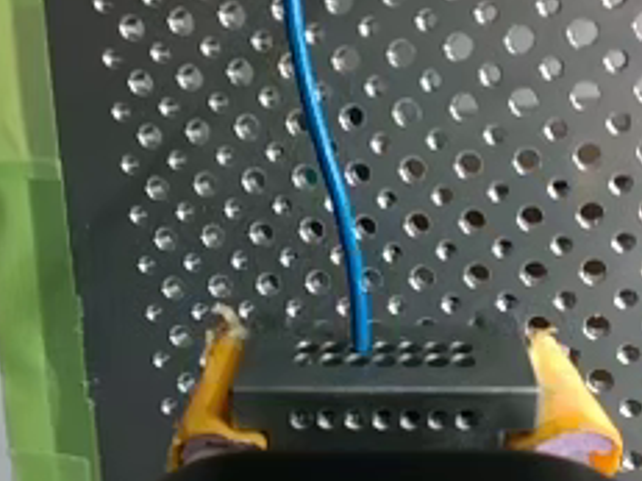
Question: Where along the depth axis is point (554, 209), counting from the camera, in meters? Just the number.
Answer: 0.283

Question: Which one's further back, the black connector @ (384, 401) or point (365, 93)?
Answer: point (365, 93)

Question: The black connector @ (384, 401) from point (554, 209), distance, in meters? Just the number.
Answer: 0.189

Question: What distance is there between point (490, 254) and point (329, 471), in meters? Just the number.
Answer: 0.218

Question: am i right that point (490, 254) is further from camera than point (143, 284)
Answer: No

